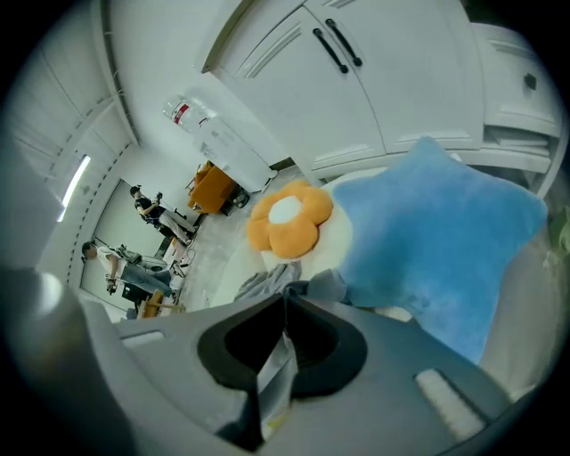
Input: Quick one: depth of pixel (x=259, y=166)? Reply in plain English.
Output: From where the picture was taken, pixel (x=259, y=166) is about 129.7 centimeters away.
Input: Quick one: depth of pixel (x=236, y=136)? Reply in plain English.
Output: From where the picture was taken, pixel (x=236, y=136) is about 108.4 centimeters away.
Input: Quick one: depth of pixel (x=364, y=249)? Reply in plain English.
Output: From where the picture was taken, pixel (x=364, y=249) is about 15.4 centimeters away.
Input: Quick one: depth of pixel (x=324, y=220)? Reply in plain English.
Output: From where the picture was taken, pixel (x=324, y=220) is about 37.9 centimeters away.
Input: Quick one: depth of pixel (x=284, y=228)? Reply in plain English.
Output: From where the picture was taken, pixel (x=284, y=228) is about 37.7 centimeters away.
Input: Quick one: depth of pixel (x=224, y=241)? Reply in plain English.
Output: From where the picture was taken, pixel (x=224, y=241) is about 137.4 centimeters away.
